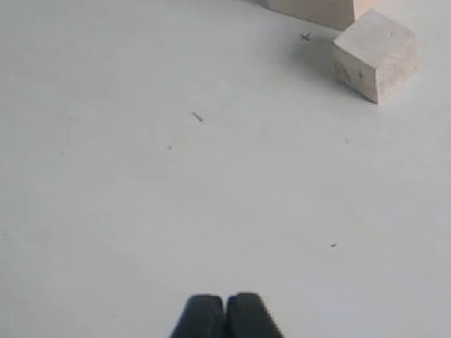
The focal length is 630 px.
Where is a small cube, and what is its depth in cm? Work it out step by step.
Location: (374, 53)
Endpoints: (346, 84), (403, 27)
Size in the image = sqrt((403 - 346)**2 + (84 - 27)**2) = 81 px
Physical size ~ 5.4 cm
Depth = focal length * physical size / size in the image = 630 * 5.4 / 81 = 42.0 cm
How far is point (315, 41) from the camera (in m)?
0.491
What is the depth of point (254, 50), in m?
0.504
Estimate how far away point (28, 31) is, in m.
0.594
